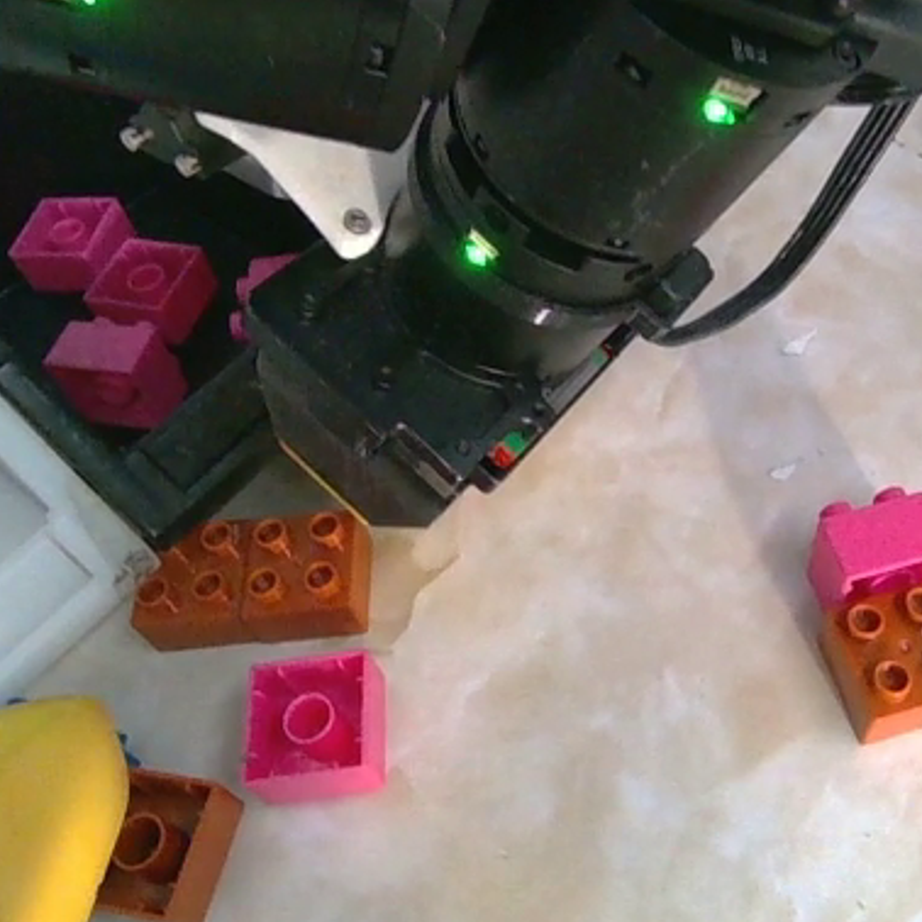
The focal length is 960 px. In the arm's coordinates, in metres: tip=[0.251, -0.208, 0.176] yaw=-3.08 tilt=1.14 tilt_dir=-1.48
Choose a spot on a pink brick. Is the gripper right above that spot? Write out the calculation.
Pink brick: pixel (313, 723)
Spot straight below the gripper: below the picture
Error right in the picture ≈ -0.083 m
Error up in the picture ≈ 0.060 m
Picture right, in the arm's axes = (cos(yaw), sin(yaw)) = (cos(-3.08), sin(-3.08)) = (-0.998, -0.062)
Picture up, in the arm's axes = (-sin(yaw), cos(yaw)) = (0.062, -0.998)
Move = error right × picture right + error up × picture up = -0.083 × (-0.998, -0.062) + 0.060 × (0.062, -0.998) = (0.087, -0.055) m
New position = tip + move = (0.251, -0.208) + (0.087, -0.055) = (0.338, -0.263) m
Length of the move = √(0.087² + (-0.055)²) = 0.103 m
Lined up (within 0.02 m)? 0.103 ≥ 0.02, so no
